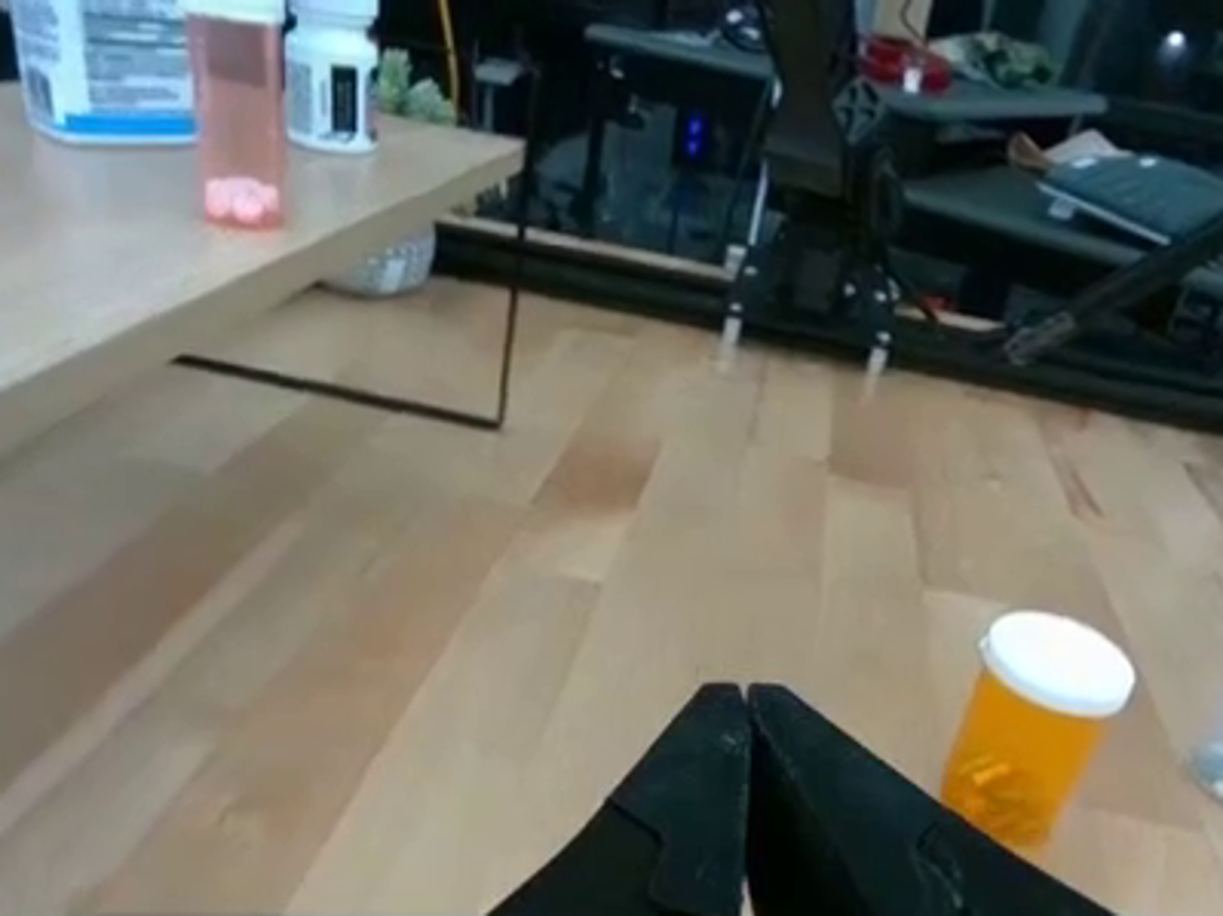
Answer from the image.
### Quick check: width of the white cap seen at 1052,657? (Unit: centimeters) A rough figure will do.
4

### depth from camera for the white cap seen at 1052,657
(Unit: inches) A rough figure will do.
12

